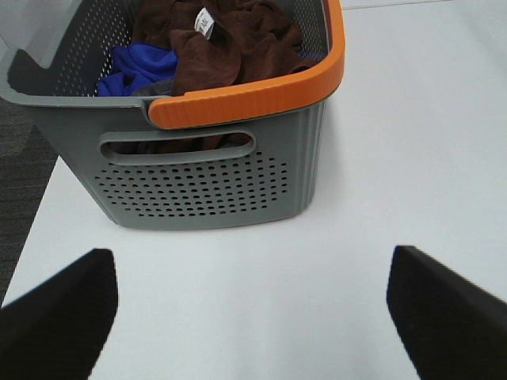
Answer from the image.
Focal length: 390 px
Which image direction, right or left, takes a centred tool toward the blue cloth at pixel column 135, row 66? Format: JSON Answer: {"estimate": "left"}
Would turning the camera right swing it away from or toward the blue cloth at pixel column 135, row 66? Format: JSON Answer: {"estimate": "away from"}
